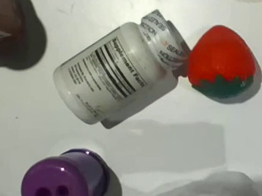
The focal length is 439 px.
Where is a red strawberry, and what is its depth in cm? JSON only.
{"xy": [221, 59], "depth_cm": 27.2}
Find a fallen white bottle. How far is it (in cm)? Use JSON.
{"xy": [109, 71], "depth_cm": 27.6}
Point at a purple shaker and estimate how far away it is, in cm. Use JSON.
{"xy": [58, 188], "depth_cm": 28.5}
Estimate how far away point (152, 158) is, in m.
0.33
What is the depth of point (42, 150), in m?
0.34
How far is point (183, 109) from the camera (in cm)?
32.6
